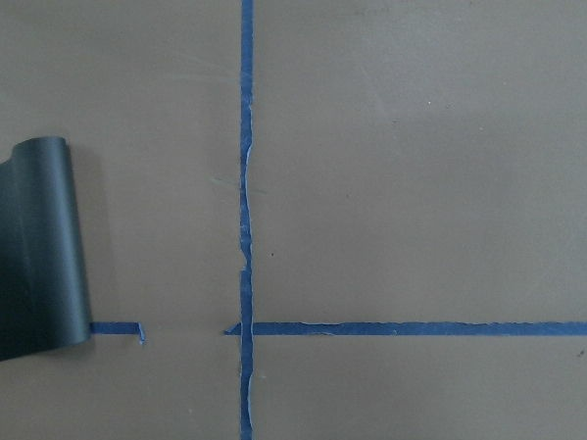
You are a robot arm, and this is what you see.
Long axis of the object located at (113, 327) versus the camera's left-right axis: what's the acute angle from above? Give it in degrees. 8
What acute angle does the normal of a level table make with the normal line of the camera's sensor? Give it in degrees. 12
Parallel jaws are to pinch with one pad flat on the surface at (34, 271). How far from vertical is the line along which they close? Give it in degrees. 23
